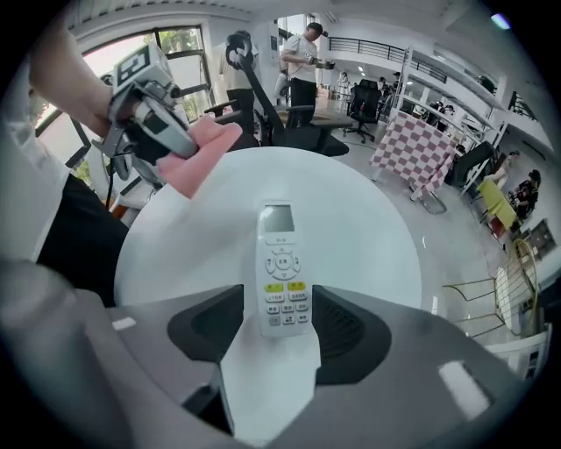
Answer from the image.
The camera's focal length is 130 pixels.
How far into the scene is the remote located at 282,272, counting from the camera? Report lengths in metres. 0.100m
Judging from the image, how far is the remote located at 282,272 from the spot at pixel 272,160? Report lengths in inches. 9.6in
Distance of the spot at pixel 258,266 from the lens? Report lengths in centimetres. 10.1cm
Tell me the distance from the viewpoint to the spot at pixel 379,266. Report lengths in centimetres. 13.0cm
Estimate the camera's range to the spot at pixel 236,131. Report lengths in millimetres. 152mm
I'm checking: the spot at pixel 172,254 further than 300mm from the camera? no
